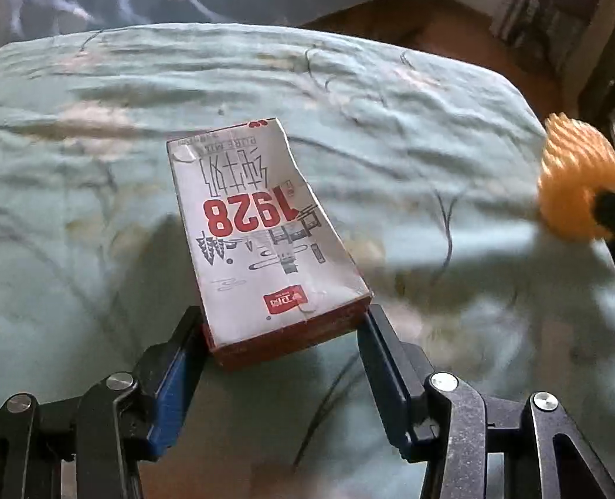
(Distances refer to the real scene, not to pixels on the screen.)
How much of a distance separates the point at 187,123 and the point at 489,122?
21.2cm

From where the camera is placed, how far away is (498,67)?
148.3 centimetres

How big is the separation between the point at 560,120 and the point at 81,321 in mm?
295

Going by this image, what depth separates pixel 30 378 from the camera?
103mm

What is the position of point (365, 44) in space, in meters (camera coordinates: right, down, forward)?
(0.053, -0.175, 0.273)

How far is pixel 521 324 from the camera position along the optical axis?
5.88 inches

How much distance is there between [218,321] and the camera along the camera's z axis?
0.312 ft

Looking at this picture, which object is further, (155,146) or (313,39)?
(313,39)

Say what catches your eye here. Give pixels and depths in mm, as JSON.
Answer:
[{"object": "pale green bedspread", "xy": [5, 201], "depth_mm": 140}]

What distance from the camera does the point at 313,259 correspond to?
0.351 feet

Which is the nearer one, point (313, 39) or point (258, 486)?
point (258, 486)

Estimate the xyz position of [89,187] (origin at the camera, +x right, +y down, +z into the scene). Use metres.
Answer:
(-0.108, -0.030, 0.154)

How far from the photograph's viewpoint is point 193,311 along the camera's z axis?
0.11 meters

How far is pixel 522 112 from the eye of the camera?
0.25m

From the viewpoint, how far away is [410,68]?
10.30 inches

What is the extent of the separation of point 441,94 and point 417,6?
4.425 ft

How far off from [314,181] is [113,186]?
3.95 inches

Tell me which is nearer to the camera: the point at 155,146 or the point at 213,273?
the point at 213,273
